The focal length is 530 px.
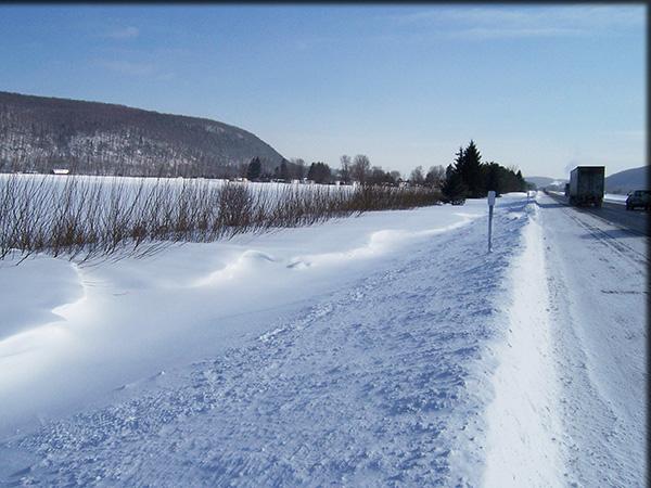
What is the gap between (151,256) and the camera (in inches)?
462

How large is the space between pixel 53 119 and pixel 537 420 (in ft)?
152

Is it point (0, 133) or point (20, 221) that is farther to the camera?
point (0, 133)

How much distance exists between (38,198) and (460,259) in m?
10.1

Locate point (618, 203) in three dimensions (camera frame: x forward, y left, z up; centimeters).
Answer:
(5941, -3279, 455)

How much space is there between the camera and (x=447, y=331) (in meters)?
5.98

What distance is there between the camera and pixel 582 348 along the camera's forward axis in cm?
619

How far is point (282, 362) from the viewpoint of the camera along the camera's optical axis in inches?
217

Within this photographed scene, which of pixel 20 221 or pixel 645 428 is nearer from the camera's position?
pixel 645 428

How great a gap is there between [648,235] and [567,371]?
17169 millimetres

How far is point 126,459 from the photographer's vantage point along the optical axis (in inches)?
144

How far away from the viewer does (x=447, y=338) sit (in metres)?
5.66

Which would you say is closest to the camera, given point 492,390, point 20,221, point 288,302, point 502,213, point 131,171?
point 492,390

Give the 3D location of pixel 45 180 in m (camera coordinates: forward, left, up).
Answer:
(12.08, 6.37, 1.44)

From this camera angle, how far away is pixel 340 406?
165 inches

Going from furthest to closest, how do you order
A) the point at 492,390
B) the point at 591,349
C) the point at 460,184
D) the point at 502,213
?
the point at 460,184 → the point at 502,213 → the point at 591,349 → the point at 492,390

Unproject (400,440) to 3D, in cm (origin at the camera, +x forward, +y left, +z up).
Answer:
(350, -50, -129)

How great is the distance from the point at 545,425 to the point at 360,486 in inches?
72.9

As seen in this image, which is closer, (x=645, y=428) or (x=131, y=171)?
(x=645, y=428)

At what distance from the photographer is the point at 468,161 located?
5516cm

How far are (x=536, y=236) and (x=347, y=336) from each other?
47.9ft

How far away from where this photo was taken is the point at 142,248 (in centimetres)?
1254

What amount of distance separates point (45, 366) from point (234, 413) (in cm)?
267
